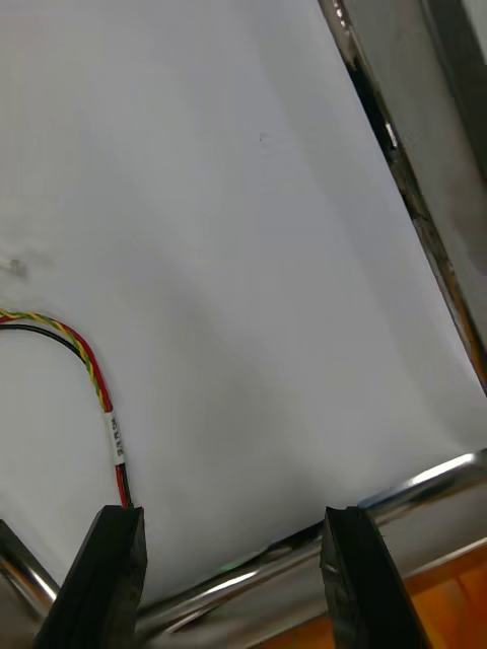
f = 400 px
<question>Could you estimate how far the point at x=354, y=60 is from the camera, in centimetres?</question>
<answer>13.2 cm.</answer>
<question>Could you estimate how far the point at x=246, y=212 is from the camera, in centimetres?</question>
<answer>14.4 cm.</answer>
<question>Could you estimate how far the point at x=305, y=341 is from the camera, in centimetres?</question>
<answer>15.8 cm.</answer>
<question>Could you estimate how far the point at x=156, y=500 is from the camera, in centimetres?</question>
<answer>17.6 cm.</answer>
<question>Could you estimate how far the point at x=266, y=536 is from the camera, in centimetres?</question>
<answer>18.4 cm.</answer>
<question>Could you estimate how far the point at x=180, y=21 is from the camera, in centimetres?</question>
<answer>12.8 cm.</answer>
